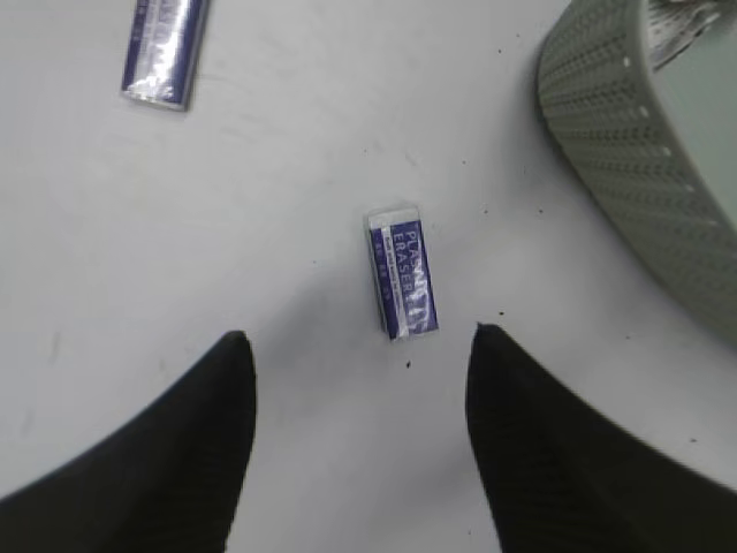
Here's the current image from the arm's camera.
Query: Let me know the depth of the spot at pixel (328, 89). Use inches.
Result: 8.3 in
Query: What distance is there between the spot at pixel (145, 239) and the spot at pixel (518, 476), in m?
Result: 0.163 m
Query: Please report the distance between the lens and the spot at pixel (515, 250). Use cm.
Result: 23.2 cm
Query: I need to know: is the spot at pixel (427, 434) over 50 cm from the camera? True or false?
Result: False
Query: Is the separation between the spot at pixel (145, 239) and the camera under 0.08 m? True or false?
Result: False
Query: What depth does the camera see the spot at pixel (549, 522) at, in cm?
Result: 7.7 cm
